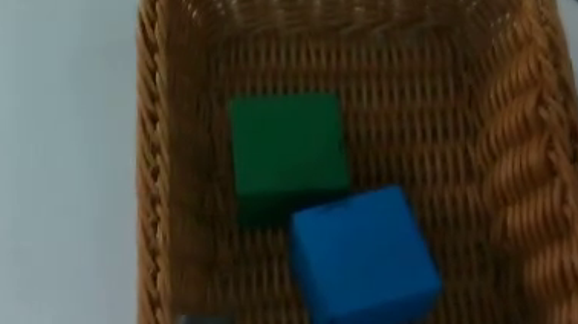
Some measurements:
Sliding the blue cube near (364, 271) over to the green cube near (286, 136) would move it in the image in this vertical direction: up.
Sliding the blue cube near (364, 271) over to the basket near (422, 19) would move it in the image in this vertical direction: up.
Since the basket near (422, 19) won't move, the green cube near (286, 136) must go to the right in the image to meet it.
